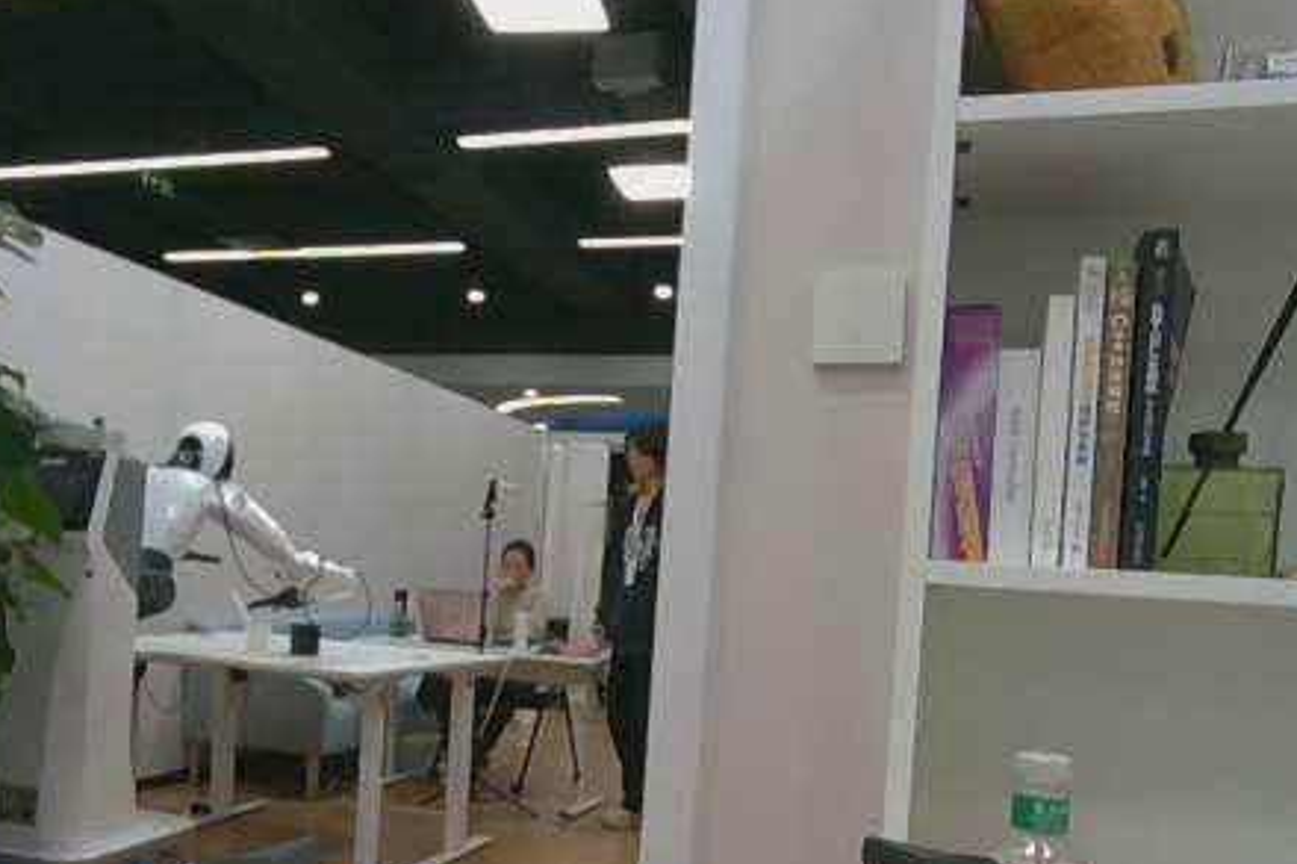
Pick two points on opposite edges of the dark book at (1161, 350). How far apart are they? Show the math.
Actual size ≈ 25.0 cm
Opposite edges: (1148, 566), (1169, 230)
Size in the image = √((1169 - 1148)² + (566 - 230)²) = 337 px
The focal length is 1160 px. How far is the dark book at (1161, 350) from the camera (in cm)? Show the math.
Distance from the camera = focal length × actual size / size in the image = 1160 × 25.0 / 337 = 86.1 cm
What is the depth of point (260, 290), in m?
7.733
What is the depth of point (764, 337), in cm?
116.2
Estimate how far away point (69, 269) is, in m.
4.476
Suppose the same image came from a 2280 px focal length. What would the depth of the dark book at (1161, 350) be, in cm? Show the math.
Distance from the camera = focal length × actual size / size in the image = 2280 × 25.0 / 337 = 169.1 cm
